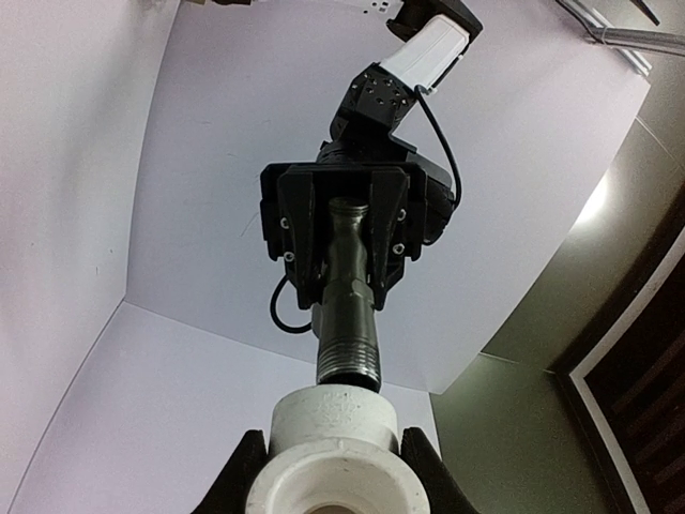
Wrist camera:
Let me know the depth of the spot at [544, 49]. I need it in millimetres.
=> 562 millimetres, roughly.
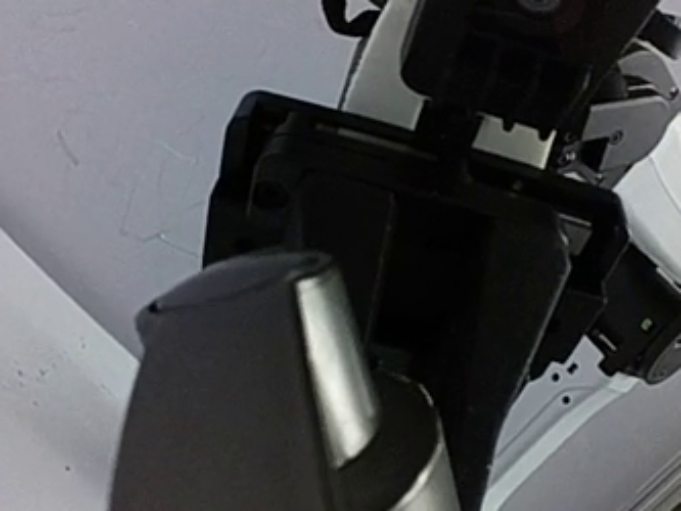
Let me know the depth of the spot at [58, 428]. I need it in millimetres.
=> 538 millimetres, roughly.
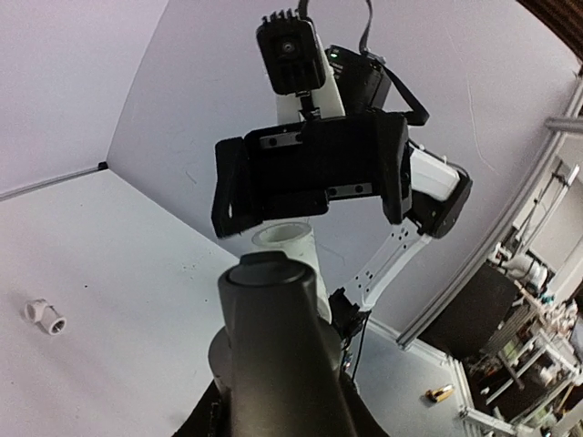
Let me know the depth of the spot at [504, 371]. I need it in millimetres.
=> 1368 millimetres, roughly.
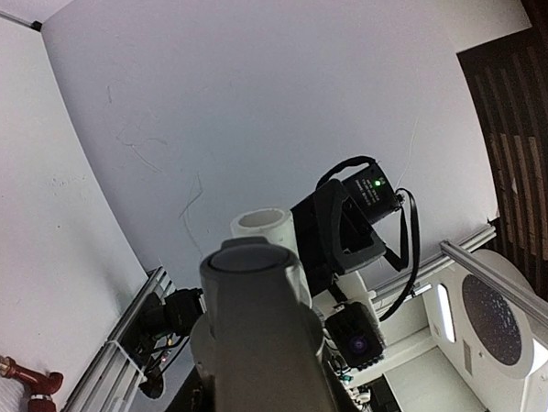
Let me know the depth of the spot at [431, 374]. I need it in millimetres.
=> 4414 millimetres, roughly.
